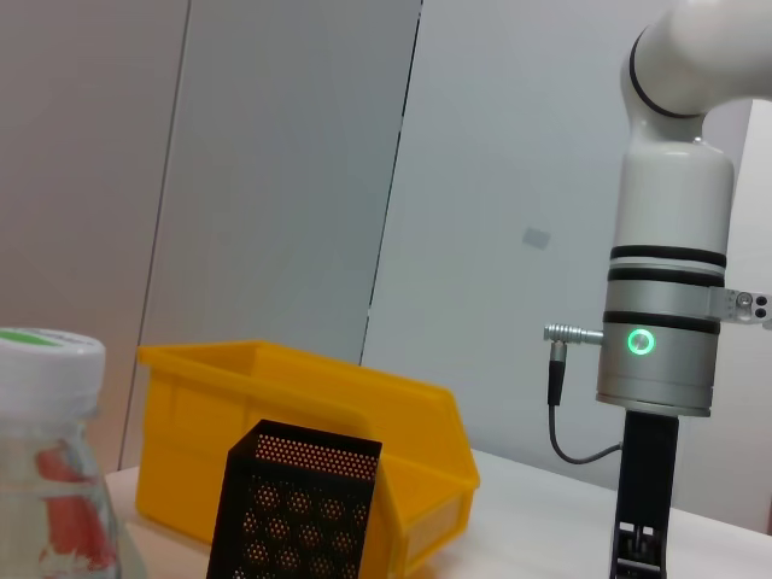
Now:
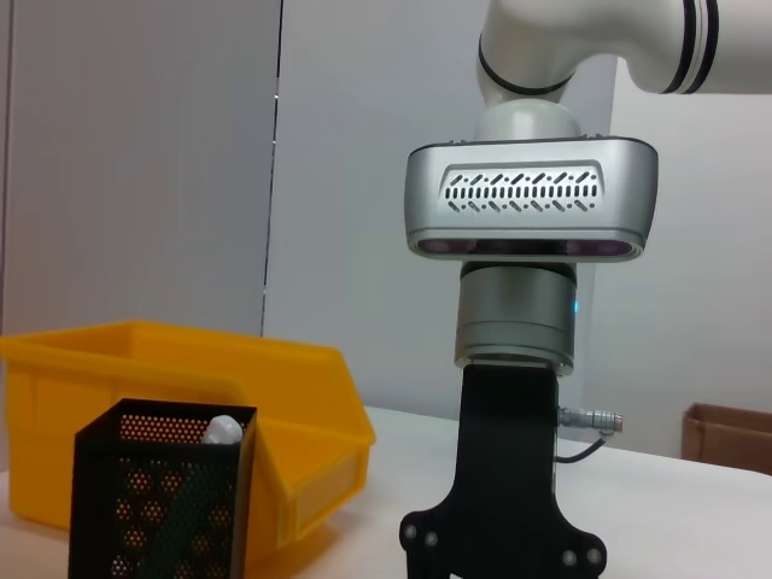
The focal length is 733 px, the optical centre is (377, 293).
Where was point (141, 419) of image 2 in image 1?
[276, 440]
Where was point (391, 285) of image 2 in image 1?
[496, 327]
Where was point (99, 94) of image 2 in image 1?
[249, 127]
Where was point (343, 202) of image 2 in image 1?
[456, 241]
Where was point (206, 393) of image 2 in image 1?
[334, 423]
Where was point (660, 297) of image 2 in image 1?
[765, 362]
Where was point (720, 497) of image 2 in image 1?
out of view
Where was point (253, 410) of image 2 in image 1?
[380, 445]
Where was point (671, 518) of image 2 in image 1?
out of view
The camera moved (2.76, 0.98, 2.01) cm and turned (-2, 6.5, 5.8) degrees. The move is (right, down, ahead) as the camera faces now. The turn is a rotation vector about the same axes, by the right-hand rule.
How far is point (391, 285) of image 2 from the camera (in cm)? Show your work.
Same point in image 1: (496, 327)
Lens distortion: small
Corrected for the turn = (496, 327) rotated by (2, -6.5, -5.8) degrees = (413, 293)
Parallax in x = 413 - 391 = 22 px
Pixels from centre = 413 - 377 = 36 px
Depth = (focal length * move right - pixels from centre * move ahead) / parallax = (733 * 2.76 - 36 * 2.01) / 22 = (2023.08 - 72.36) / 22 = 1950.72 / 22 = 88.7 cm
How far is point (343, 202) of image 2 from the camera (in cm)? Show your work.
Same point in image 1: (456, 241)
Lens distortion: small
Corrected for the turn = (456, 241) rotated by (2, -6.5, -5.8) degrees = (366, 212)
Parallax in x = 366 - 343 = 23 px
Pixels from centre = 366 - 377 = -11 px
Depth = (focal length * move right - pixels from centre * move ahead) / parallax = (733 * 2.76 - (-11) * 2.01) / 23 = (2023.08 - (-22.11)) / 23 = 2045.19 / 23 = 88.9 cm
